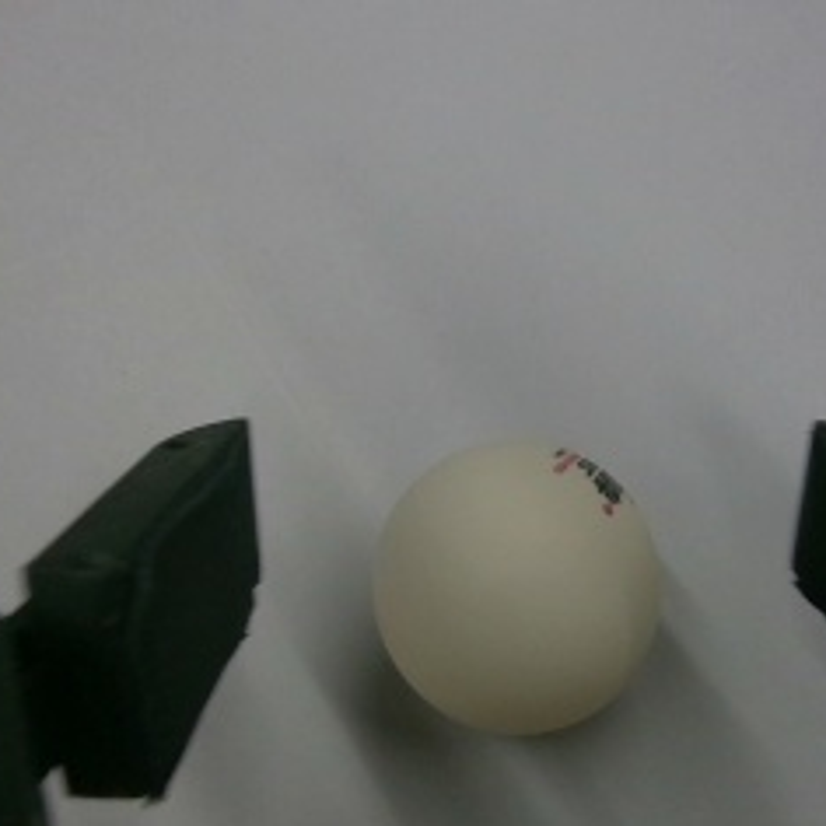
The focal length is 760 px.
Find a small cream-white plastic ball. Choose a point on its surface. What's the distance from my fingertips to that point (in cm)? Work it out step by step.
Where the fingertips would meet: pixel (524, 463), depth: about 11.2 cm
Small cream-white plastic ball: pixel (519, 582), depth: about 9.2 cm
Ahead = object depth - fingertip depth = 9.2 - 11.2 = -2.0 cm
Right of the fingertips: about -0.2 cm
Down from the fingertips: about 1.3 cm
Distance = sqrt(ahead^2 + right^2 + down^2) = sqrt((-2.0)^2 + (-0.2)^2 + 1.3^2) = 2.4 cm
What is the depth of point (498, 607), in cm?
9.2
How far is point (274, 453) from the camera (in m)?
0.134
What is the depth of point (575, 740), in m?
0.115
